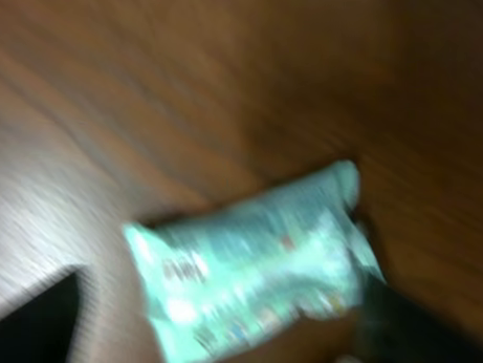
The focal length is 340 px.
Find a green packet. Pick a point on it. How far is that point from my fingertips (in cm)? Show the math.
Where the fingertips would meet: pixel (218, 297), depth ≈ 9.5 cm
Green packet: pixel (246, 267), depth ≈ 17.5 cm
Forward = object depth − fingertip depth = 17.5 − 9.5 = 8.0 cm
Right of the fingertips ≈ 1.4 cm
Down from the fingertips ≈ 1.4 cm
Straight-line distance = √(forward² + right² + down²) = √(8.0² + 1.4² + 1.4²) = 8.2 cm
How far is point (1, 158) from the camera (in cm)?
18.7
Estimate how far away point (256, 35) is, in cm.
18.4
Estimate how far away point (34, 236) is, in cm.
19.5
